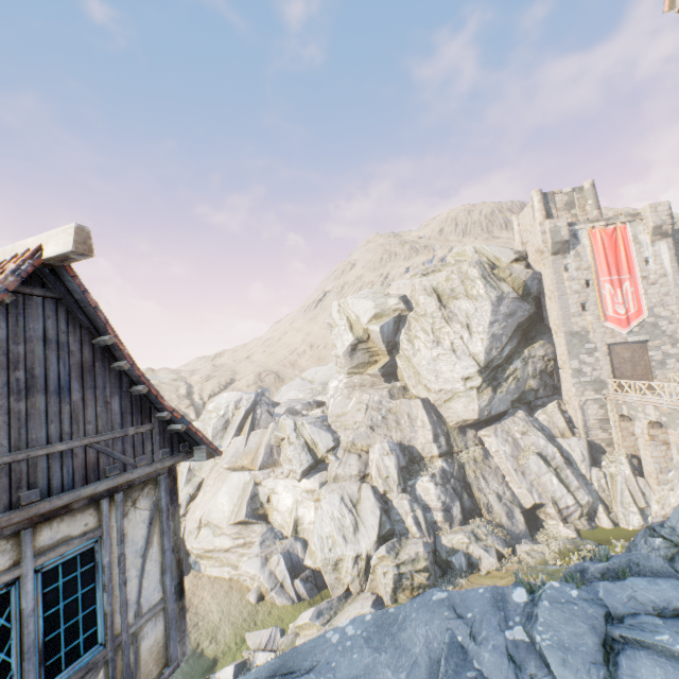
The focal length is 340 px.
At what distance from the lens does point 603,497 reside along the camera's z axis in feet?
79.9

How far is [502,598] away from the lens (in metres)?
5.58

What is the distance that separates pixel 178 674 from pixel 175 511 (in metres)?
17.7

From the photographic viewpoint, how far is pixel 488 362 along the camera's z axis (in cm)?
2802

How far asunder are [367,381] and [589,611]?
29.0 metres

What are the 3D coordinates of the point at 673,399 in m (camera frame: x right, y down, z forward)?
(20.09, 3.61, 20.44)

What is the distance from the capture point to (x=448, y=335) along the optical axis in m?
29.9

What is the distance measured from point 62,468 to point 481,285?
101 feet

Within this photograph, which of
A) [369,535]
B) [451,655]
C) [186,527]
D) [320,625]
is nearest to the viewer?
[451,655]

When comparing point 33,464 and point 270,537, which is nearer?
point 33,464

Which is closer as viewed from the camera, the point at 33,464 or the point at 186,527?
the point at 33,464

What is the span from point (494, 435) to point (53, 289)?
1151 inches

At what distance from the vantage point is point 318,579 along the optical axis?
839 inches

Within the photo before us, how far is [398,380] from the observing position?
33.2m

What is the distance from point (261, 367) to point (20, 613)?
5672cm

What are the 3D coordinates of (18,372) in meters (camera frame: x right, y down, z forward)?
(-3.46, 0.36, 3.66)

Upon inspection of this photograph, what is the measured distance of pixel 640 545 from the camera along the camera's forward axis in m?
8.42

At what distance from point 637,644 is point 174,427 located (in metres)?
7.05

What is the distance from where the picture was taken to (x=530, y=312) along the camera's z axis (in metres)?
29.6

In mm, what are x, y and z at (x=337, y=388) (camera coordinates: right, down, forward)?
(-161, 4991, 34344)

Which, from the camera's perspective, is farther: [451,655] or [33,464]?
[451,655]

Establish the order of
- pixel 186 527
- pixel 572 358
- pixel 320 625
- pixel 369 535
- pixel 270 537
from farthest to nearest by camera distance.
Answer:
1. pixel 572 358
2. pixel 186 527
3. pixel 270 537
4. pixel 369 535
5. pixel 320 625

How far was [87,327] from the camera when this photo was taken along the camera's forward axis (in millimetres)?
4383
